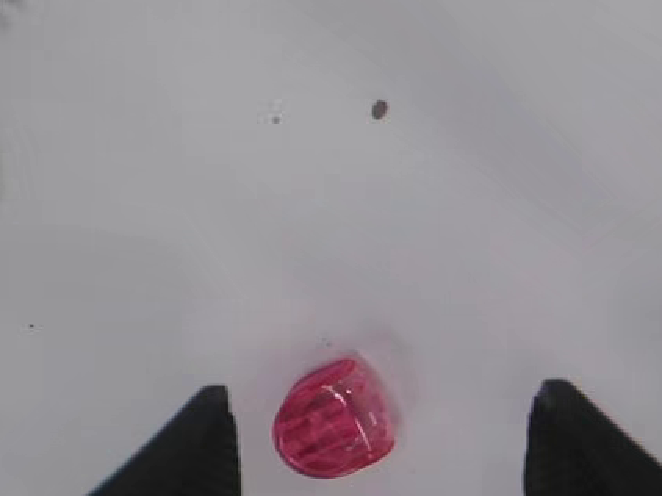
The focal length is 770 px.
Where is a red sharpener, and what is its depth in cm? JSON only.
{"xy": [335, 420], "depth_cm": 27.6}
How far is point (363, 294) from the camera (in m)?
0.284
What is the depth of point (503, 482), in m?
0.290
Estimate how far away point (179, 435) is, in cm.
9.9
